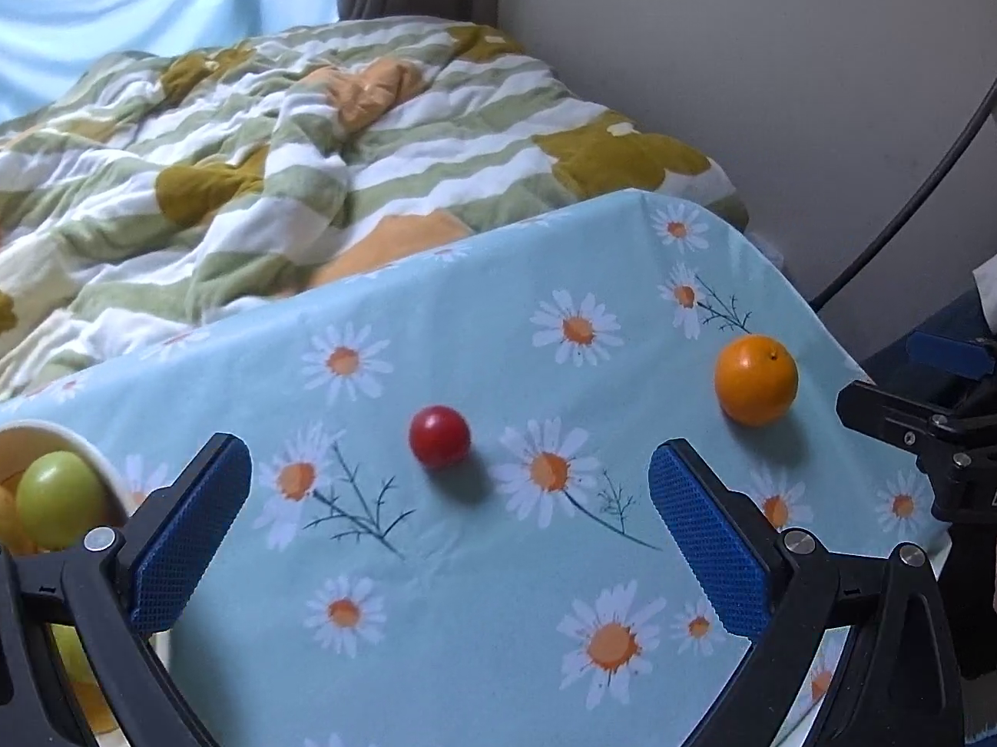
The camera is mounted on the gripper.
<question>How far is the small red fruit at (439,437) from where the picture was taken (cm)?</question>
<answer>roughly 22cm</answer>
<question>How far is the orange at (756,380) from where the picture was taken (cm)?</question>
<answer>roughly 24cm</answer>
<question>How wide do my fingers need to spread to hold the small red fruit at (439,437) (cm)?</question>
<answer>roughly 3cm</answer>
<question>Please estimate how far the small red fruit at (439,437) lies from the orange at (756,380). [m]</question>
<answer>roughly 0.19m</answer>
